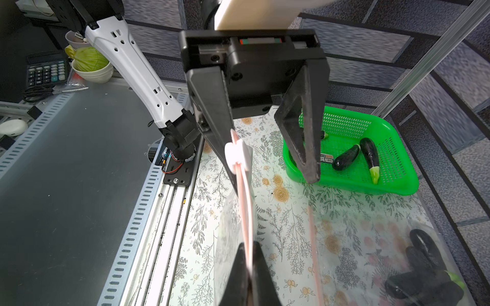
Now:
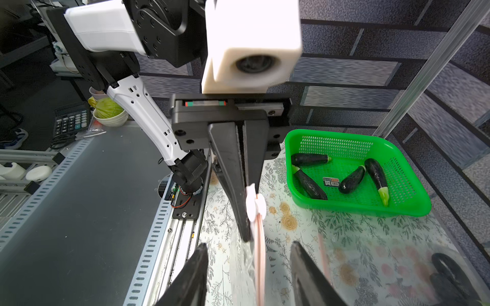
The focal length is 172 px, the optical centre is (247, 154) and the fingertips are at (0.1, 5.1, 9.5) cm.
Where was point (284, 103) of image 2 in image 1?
[307, 42]
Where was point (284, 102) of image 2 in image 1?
[307, 40]
